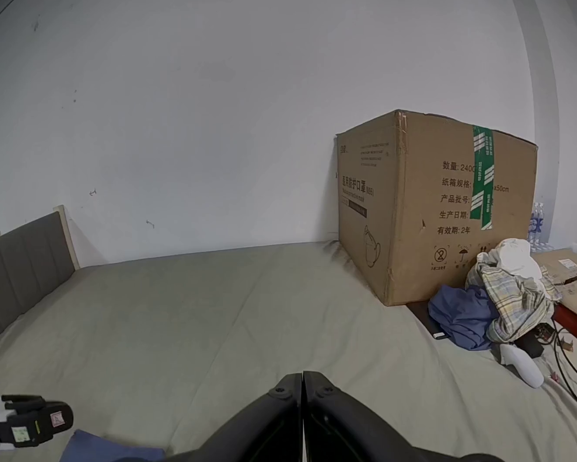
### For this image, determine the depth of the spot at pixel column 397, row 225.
55.7 centimeters

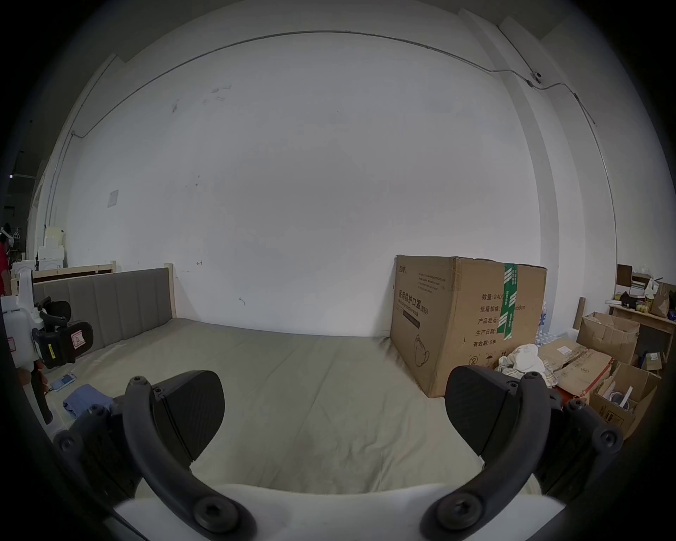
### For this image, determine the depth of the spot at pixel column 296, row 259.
114.0 centimeters

